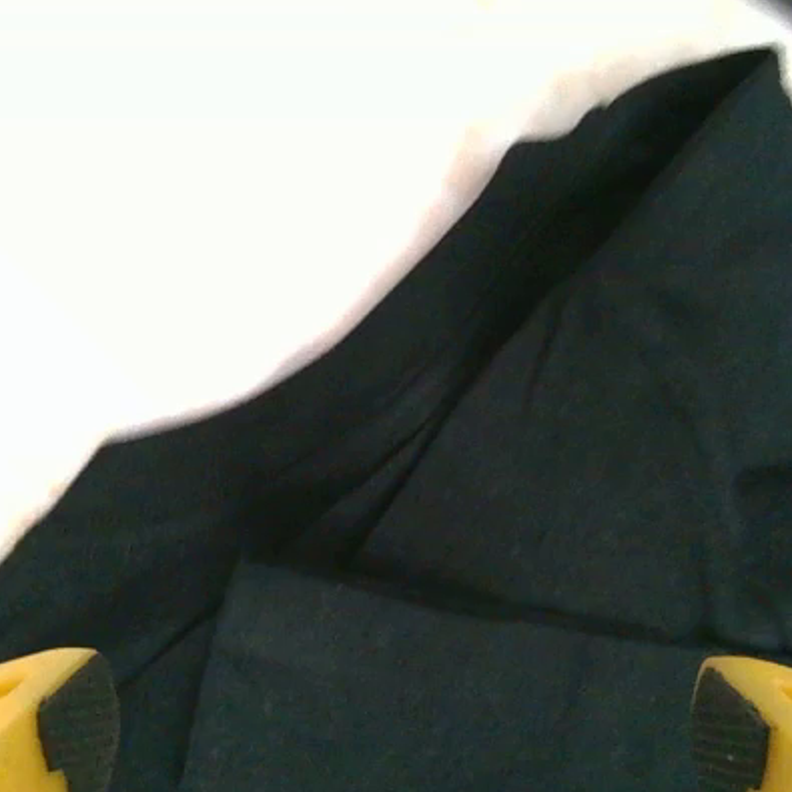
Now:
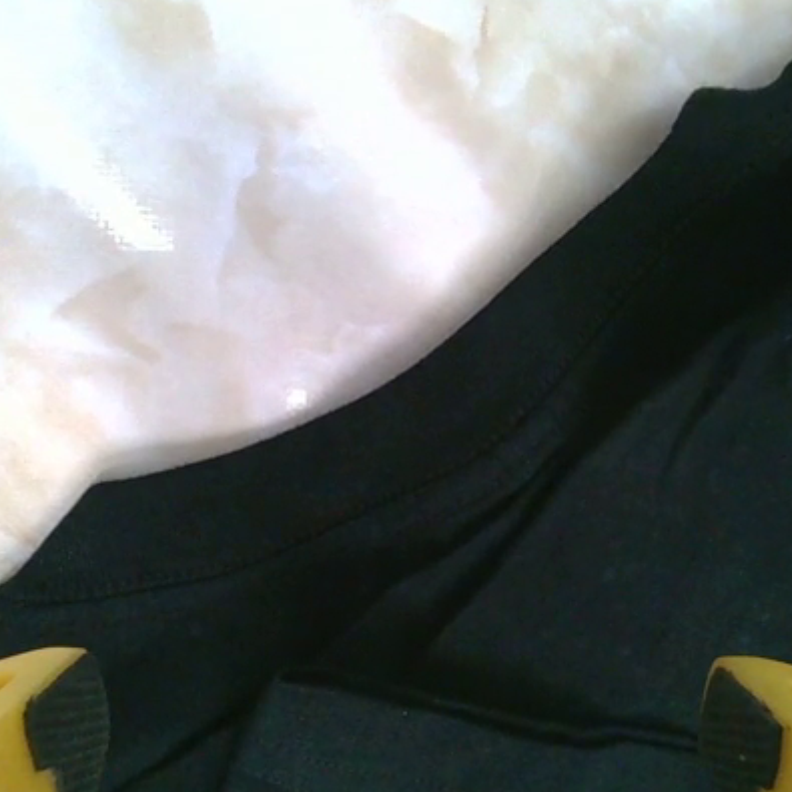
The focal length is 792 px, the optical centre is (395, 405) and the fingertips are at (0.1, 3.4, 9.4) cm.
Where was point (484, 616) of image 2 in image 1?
[400, 524]
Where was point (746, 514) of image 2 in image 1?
[594, 437]
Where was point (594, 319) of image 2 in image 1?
[465, 303]
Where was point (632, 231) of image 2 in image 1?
[484, 239]
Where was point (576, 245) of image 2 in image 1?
[446, 253]
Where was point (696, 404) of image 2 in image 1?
[539, 353]
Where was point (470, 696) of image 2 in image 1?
[396, 588]
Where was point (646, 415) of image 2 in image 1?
[502, 364]
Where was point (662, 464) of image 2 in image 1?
[522, 402]
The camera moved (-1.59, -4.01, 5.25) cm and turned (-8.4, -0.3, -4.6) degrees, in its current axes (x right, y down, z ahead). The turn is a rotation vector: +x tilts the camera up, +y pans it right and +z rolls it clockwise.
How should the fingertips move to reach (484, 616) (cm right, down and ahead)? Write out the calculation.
In image 1: (400, 524)
Lens distortion: small
Corrected for the turn = (400, 524) rotated by (8.4, 0.3, 4.6) degrees = (399, 407)
Parallax in y = 407 − 616 = -209 px
Pixels from centre = 407 − 405 = 2 px
Depth = (focal length × move down − pixels from centre × move ahead) / parallax = (792 × (-4.01) − 2 × 5.25) / (-209) = (-3175.92 − 10.5) / (-209) = -3186.42 / (-209) = 15.2 cm
Right of the camera = (x − centre x) × depth / focal length = (484 − 395) × 15.2 / 792 = 1.7 cm
Down from the camera = (y − centre y) × depth / focal length = (616 − 405) × 15.2 / 792 = 4.0 cm
Offset = (right, down, depth) − fingertips = (1.7, 4.0, 15.2) − (0.1, 3.4, 9.4) = (1.6, 0.6, 5.8) cm
Would closing now pinch that exact spot? no
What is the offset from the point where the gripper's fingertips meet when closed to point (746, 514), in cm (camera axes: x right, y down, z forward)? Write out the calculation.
In image 1: (594, 437)
Lens distortion: small
Corrected for the turn = (594, 437) rotated by (8.4, 0.3, 4.6) degrees = (601, 337)
Parallax in y = 337 − 514 = -177 px
Pixels from centre = 337 − 405 = -68 px
Depth = (focal length × move down − pixels from centre × move ahead) / parallax = (792 × (-4.01) − (-68) × 5.25) / (-177) = (-3175.92 − (-357)) / (-177) = -2818.92 / (-177) = 15.9 cm
Right of the camera = (x − centre x) × depth / focal length = (746 − 395) × 15.9 / 792 = 7.0 cm
Down from the camera = (y − centre y) × depth / focal length = (514 − 405) × 15.9 / 792 = 2.2 cm
Offset = (right, down, depth) − fingertips = (7.0, 2.2, 15.9) − (0.1, 3.4, 9.4) = (6.9, -1.2, 6.5) cm
Would closing now pinch that exact spot? no
